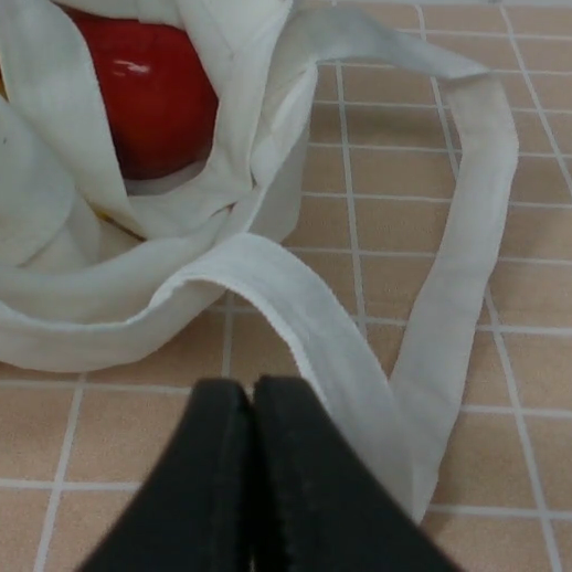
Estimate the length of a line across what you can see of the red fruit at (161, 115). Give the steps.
True size: about 6.4 cm
Edges: (127, 19), (181, 168)
Size in the image = sqrt((181 - 127)^2 + (168 - 19)^2) = 158 px
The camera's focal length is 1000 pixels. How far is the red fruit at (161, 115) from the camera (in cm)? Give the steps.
Distance from the camera = focal length * true size / size in the image = 1000 * 6.4 / 158 = 40.5 cm
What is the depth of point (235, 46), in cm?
38.5
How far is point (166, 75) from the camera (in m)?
0.39
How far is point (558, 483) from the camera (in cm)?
32.0
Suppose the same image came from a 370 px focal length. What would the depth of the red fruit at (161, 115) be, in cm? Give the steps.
Distance from the camera = focal length * true size / size in the image = 370 * 6.4 / 158 = 15.0 cm
